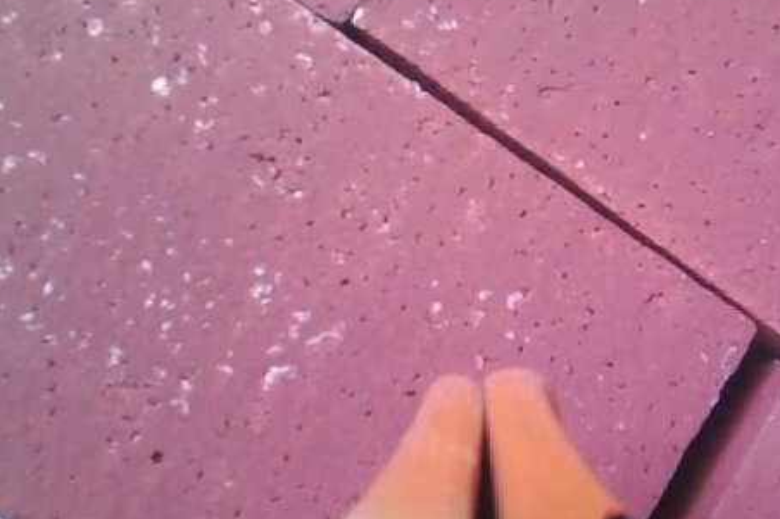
Prompt: Is the target, the brick at (773, 50), left or right of where the fingers are?
Response: Right

Prompt: Quick one: depth of the brick at (773, 50)? Round it.
Response: 20 cm

Prompt: In the end effector frame, what up/down move lines me up with the brick at (773, 50)? Round it.
Response: 4 cm up

